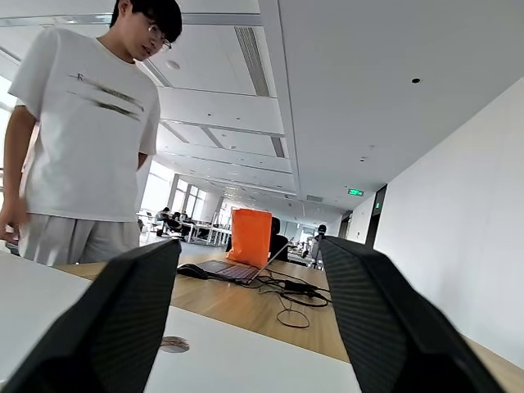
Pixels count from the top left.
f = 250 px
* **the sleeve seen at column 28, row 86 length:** 24.0 centimeters
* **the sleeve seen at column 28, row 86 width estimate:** 9.3 centimeters
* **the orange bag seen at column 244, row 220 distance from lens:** 122.6 centimeters
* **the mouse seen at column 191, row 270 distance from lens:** 74.0 centimeters
